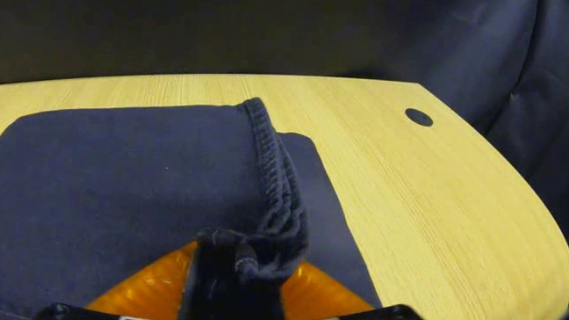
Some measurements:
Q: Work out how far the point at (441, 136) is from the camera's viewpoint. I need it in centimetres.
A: Maybe 40.7 centimeters.
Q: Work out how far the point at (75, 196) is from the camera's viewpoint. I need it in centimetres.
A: It's roughly 18.1 centimeters from the lens.
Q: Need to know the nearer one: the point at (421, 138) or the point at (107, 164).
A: Closer: the point at (107, 164)
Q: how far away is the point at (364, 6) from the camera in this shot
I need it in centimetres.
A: Maybe 38.2 centimeters.
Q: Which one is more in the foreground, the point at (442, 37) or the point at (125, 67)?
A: The point at (125, 67) is the nearer one.
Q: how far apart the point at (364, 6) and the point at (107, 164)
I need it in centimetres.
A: Around 44.4 centimeters.
